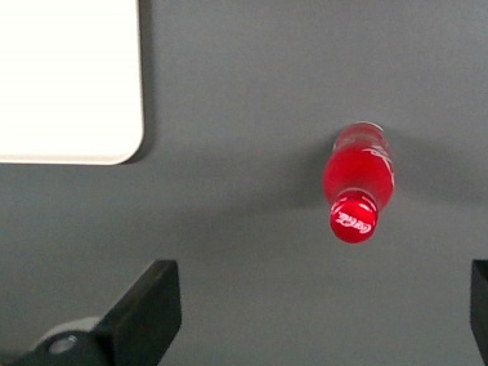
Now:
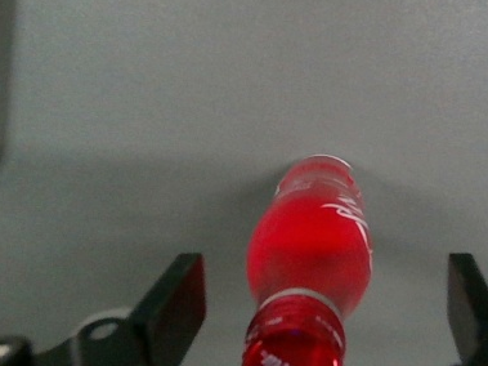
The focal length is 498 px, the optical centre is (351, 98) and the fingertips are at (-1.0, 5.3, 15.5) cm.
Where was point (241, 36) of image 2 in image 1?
[299, 48]
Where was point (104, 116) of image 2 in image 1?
[216, 108]
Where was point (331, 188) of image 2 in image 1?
[366, 142]
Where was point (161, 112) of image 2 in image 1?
[252, 103]
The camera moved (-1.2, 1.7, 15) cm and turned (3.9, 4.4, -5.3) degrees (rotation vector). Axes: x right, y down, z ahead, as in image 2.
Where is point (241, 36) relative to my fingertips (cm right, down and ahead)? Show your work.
Match in image 1: (299, 48)
Lens distortion: small
Without the rotation = (299, 48) rotated by (-3.9, -4.4, 5.3) degrees = (264, 75)
Disparity in y = 75 − 36 = 39 px
Pixels from centre = 75 − 98 = -23 px
Depth = (focal length × move down − pixels from centre × move ahead) ÷ disparity = (498 × 1.7 − (-23) × 15) ÷ 39 = (846.6 − (-345)) ÷ 39 = 1191.6 ÷ 39 = 30.6 cm
Right of the camera = (x − centre x) × depth ÷ focal length = (241 − 351) × 30.6 ÷ 498 = -6.8 cm
Down from the camera = (y − centre y) × depth ÷ focal length = (36 − 98) × 30.6 ÷ 498 = -3.8 cm
Offset = (right, down, depth) − fingertips = (-6.8, -3.8, 30.6) − (-1.0, 5.3, 15.5) = (-5.8, -9.1, 15.1) cm
Between the fingers? no
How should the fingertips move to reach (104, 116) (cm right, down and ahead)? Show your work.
Match in image 1: (216, 108)
Lens distortion: small
Without the rotation = (216, 108) rotated by (-3.9, -4.4, 5.3) degrees = (172, 128)
Disparity in x = 172 − 104 = 68 px
Pixels from centre = 172 − 351 = -179 px
Depth = (focal length × move right − pixels from centre × move ahead) ÷ disparity = (498 × (-1.2) − (-179) × 15) ÷ 68 = (-597.6 − (-2685)) ÷ 68 = 2087.4 ÷ 68 = 30.7 cm
Right of the camera = (x − centre x) × depth ÷ focal length = (104 − 351) × 30.7 ÷ 498 = -15.2 cm
Down from the camera = (y − centre y) × depth ÷ focal length = (116 − 98) × 30.7 ÷ 498 = 1.1 cm
Offset = (right, down, depth) − fingertips = (-15.2, 1.1, 30.7) − (-1.0, 5.3, 15.5) = (-14.2, -4.2, 15.2) cm
Between the fingers? no
